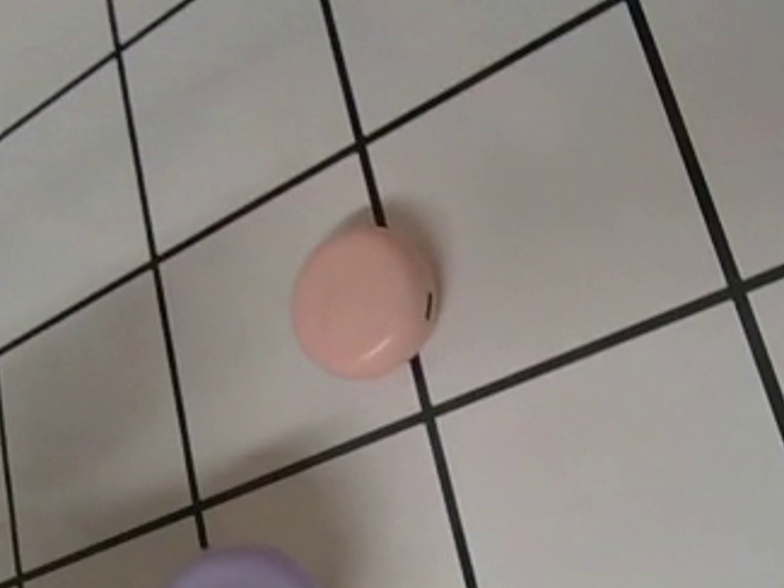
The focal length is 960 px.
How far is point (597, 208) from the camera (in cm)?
28.0
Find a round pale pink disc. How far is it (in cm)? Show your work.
Position in the image: (365, 295)
Endpoints: (311, 356), (416, 251)
Apparent span = √((416 - 311)² + (356 - 251)²) = 148 px
Physical span ≈ 4.8 cm
Depth = focal length × physical span / apparent span = 960 × 4.8 / 148 = 31.1 cm
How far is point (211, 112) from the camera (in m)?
0.365
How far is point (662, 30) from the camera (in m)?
0.277
